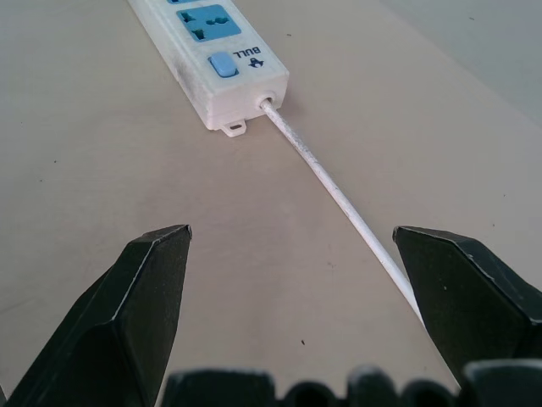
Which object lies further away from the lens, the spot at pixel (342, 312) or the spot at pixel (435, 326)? The spot at pixel (342, 312).
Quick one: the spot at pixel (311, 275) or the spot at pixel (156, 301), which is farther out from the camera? The spot at pixel (311, 275).
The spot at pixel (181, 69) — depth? 212 mm.
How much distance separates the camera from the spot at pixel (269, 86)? 208 mm.
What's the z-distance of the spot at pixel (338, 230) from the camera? 201 mm.
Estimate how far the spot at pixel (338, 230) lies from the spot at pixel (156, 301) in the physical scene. 144 mm.
